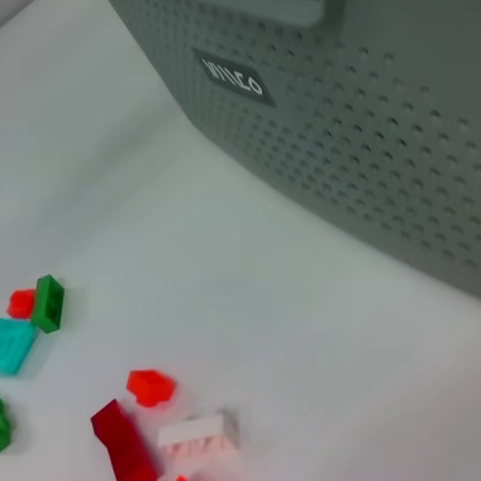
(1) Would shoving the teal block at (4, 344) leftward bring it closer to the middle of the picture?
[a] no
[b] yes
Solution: [a]
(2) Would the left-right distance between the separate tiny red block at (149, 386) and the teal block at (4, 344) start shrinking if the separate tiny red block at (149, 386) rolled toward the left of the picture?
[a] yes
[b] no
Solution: [a]
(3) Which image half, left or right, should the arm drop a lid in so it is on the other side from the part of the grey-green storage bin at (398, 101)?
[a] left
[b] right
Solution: [a]
